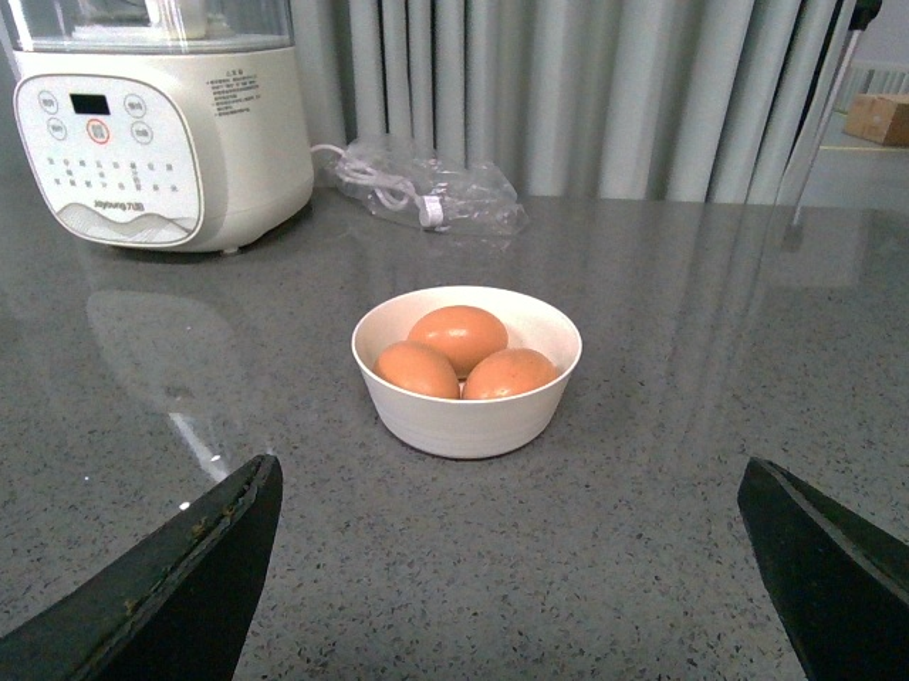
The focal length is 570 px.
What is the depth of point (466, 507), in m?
0.257
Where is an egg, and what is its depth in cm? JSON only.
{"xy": [509, 372], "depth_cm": 27.0}
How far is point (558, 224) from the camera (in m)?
0.609
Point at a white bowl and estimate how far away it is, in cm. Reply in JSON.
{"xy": [456, 429], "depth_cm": 26.1}
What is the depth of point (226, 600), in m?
0.081
